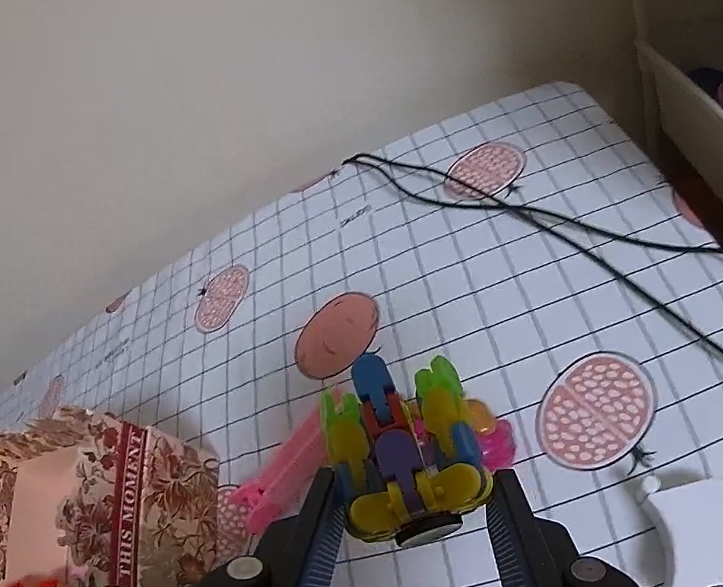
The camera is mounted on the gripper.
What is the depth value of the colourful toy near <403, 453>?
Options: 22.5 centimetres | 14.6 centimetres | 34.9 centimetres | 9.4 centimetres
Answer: 9.4 centimetres
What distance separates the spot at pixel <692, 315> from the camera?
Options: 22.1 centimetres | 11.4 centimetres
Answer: 22.1 centimetres
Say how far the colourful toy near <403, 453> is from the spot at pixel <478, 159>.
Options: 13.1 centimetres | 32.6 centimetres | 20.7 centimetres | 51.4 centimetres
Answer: 32.6 centimetres
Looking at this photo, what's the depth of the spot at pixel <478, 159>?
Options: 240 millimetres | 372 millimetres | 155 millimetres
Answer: 372 millimetres
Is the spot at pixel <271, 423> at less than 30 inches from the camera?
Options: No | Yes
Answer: Yes
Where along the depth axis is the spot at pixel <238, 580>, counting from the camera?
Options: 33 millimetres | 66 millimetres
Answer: 66 millimetres
